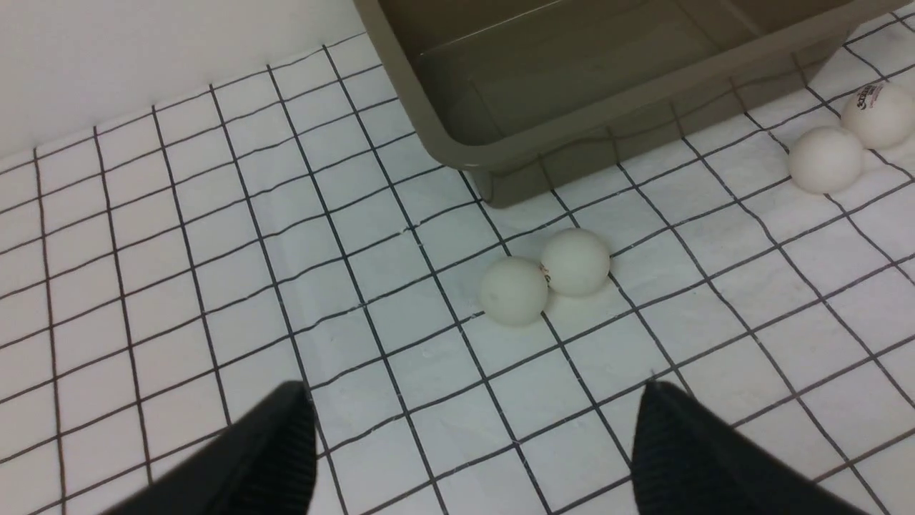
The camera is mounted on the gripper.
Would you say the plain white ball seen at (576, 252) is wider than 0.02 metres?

Yes

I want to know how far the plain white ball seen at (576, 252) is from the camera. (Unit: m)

Its depth is about 0.362 metres.

